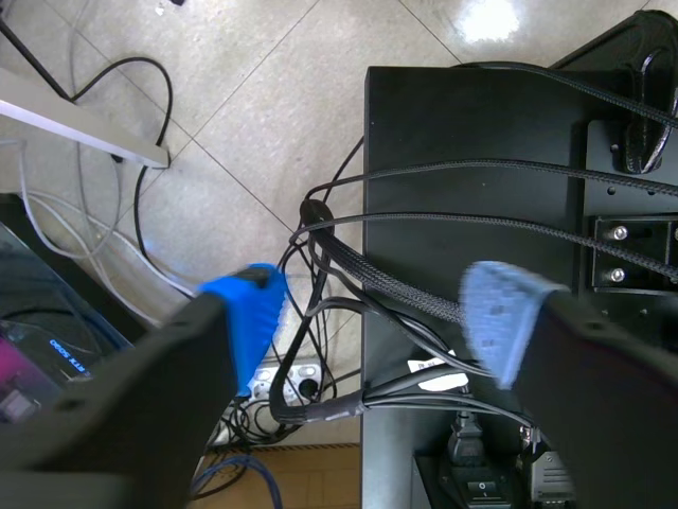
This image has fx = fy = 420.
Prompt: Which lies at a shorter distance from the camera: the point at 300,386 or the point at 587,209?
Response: The point at 587,209

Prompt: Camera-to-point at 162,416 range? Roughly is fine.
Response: 8 centimeters

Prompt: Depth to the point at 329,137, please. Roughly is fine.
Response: 79 centimeters

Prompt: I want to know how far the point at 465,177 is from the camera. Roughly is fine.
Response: 31 centimeters

